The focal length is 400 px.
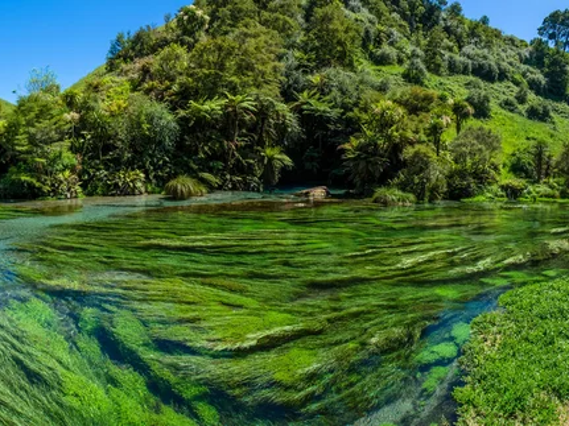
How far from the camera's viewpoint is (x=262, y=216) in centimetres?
1772

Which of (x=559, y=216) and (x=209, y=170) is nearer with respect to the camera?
(x=559, y=216)

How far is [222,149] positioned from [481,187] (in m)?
20.9

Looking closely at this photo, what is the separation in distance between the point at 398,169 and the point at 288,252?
2245 cm

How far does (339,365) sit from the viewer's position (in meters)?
5.74

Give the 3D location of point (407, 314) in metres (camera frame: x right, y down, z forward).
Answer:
(2.24, 1.86, 7.48)

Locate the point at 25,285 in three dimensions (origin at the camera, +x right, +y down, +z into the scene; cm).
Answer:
(-532, 149, 809)

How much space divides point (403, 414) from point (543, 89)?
82864 millimetres

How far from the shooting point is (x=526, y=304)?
795cm

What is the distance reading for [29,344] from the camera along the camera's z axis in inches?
225

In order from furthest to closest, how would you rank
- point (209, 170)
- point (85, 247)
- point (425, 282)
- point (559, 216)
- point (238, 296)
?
point (209, 170) > point (559, 216) > point (85, 247) > point (425, 282) > point (238, 296)

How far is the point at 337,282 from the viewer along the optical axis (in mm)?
8957

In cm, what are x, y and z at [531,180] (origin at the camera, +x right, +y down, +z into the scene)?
(2328, -312, 3905)

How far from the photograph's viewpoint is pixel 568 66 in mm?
79853

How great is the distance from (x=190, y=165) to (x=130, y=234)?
19.0m

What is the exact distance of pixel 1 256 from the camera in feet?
33.9

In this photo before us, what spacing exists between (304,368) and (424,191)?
25.4 metres

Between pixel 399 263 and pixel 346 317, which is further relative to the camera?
pixel 399 263

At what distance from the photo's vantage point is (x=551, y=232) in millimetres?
16275

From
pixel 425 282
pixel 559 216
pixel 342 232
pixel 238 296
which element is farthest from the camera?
pixel 559 216

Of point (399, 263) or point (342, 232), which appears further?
point (342, 232)

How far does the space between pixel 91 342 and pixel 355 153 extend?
2666cm

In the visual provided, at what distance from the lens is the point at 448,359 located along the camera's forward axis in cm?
626
